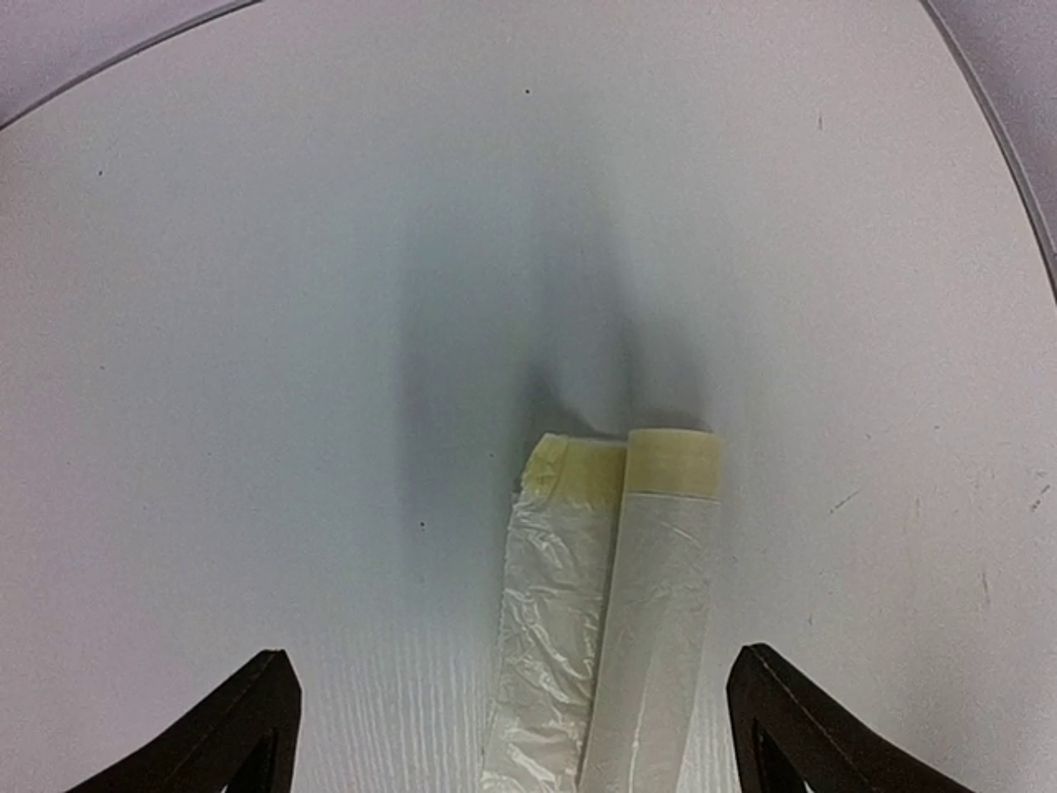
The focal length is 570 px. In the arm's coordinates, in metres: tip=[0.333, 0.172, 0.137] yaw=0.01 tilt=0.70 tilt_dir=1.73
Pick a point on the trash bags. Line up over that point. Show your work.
Trash bags: at (661, 628)
Where the gripper would land: (557, 594)
Error right in the picture ≈ 0.040 m
Error up in the picture ≈ -0.010 m
Picture right, in the arm's axes = (cos(yaw), sin(yaw)) = (cos(0.01), sin(0.01)) = (1.000, 0.010)
Picture up, in the arm's axes = (-sin(yaw), cos(yaw)) = (-0.010, 1.000)
Move = error right × picture right + error up × picture up = 0.040 × (1.000, 0.010) + (-0.010) × (-0.010, 1.000) = (0.040, -0.010) m
Goal = tip + move = (0.333, 0.172) + (0.040, -0.010) = (0.373, 0.162) m
Length of the move = √(0.040² + (-0.010)²) = 0.041 m
Lined up to begin with (within 0.02 m)? 0.041 ≥ 0.02, so no
